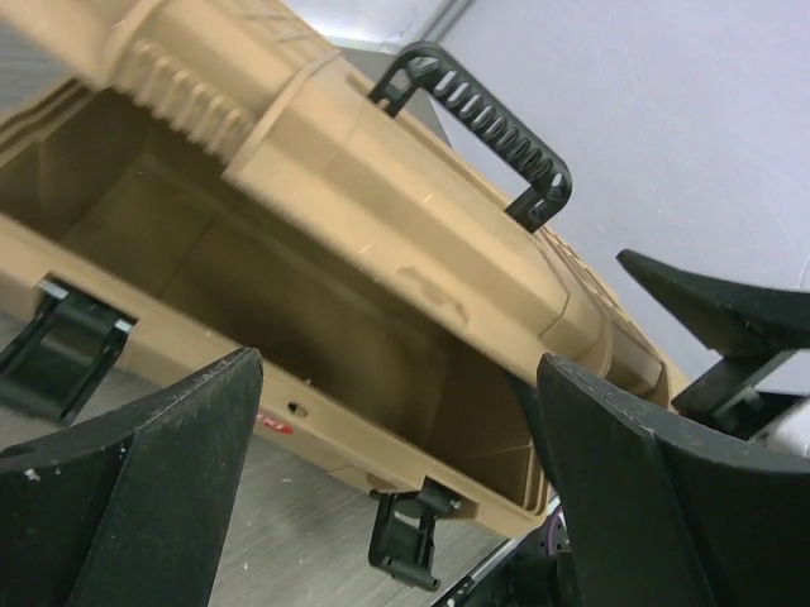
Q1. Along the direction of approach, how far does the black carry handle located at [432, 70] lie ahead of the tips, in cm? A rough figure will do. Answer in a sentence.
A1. The black carry handle located at [432, 70] lies ahead of the gripper tips, along the gripper axis, by 20 centimetres.

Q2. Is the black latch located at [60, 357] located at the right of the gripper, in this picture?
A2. no

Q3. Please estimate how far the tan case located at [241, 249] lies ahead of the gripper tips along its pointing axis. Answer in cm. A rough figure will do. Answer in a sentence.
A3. For the fingertips to be even with the tan case, the arm must advance 29 centimetres.

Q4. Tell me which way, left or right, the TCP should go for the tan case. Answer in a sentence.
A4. With the gripper as reference, the tan case sits to the left.

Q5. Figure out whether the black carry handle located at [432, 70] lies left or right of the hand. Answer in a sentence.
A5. The lateral correction needed for the black carry handle located at [432, 70] is to the right.

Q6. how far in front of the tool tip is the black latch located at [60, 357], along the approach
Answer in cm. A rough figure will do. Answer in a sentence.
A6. Along the gripper's pointing direction, the black latch located at [60, 357] lies ahead of the fingertips by 6 centimetres.

